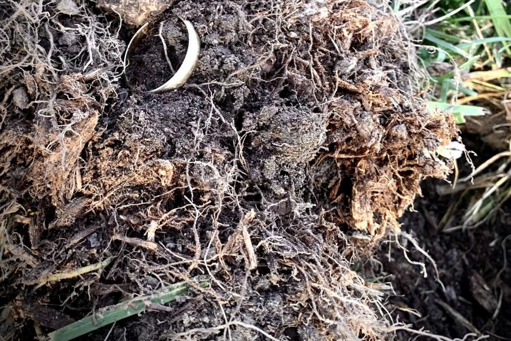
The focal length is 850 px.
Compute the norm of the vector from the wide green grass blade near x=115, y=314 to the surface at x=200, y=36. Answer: 77 mm
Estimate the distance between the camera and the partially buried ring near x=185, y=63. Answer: 233 mm
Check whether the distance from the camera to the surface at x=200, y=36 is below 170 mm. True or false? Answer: false
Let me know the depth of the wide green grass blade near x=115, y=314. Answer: 213 mm
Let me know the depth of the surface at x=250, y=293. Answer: 219 mm
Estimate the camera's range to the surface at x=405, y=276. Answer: 280 mm
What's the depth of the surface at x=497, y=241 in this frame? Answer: 297 mm
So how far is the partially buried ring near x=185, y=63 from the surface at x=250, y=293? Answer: 64 mm
